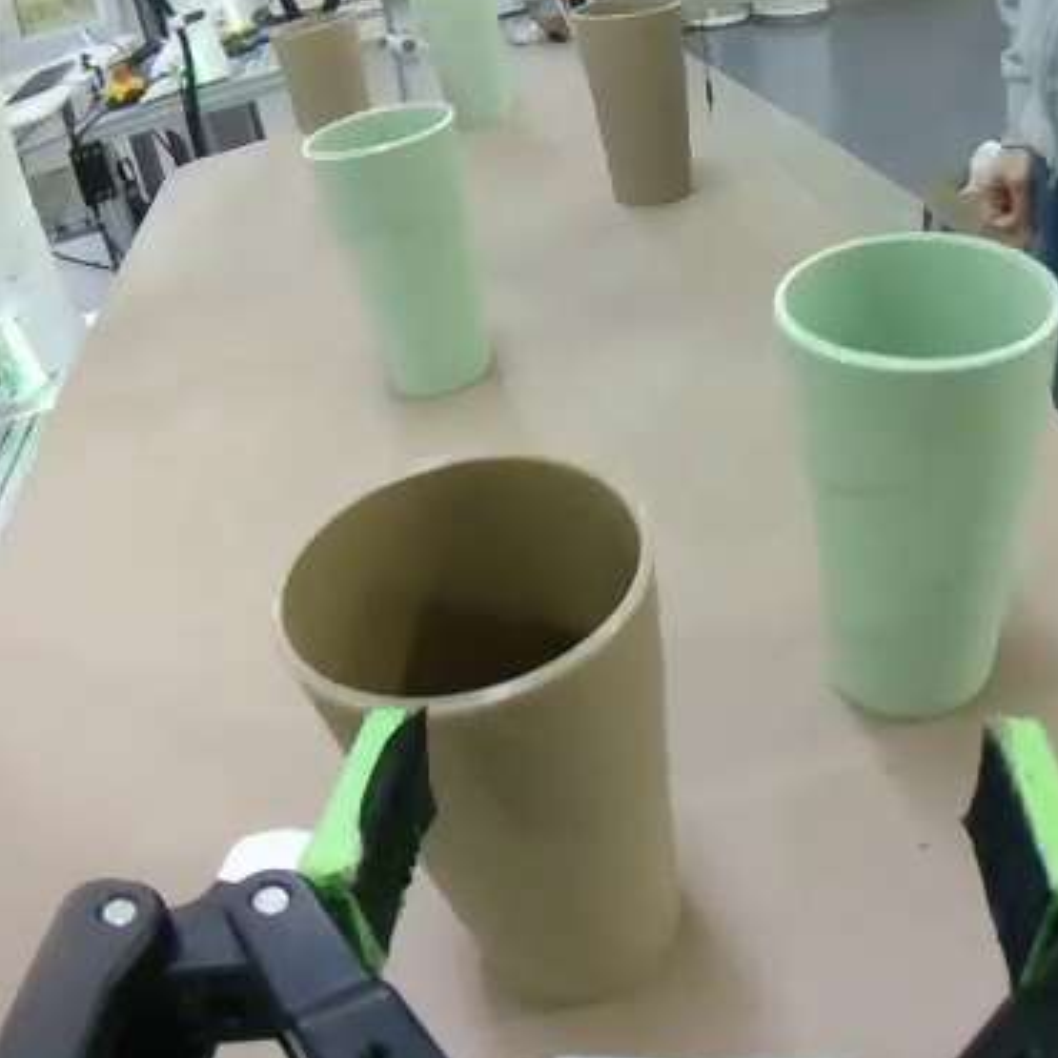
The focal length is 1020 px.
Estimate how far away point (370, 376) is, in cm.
64.3
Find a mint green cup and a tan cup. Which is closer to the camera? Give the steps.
Mint green cup: pixel (384, 164), depth ≈ 51.7 cm
Tan cup: pixel (321, 44), depth ≈ 91.0 cm
Compare the depths: 51.7 < 91.0
Answer: mint green cup
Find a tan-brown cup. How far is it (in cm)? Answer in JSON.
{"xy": [478, 593], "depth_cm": 27.8}
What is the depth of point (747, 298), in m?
0.657
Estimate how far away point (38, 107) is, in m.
2.280
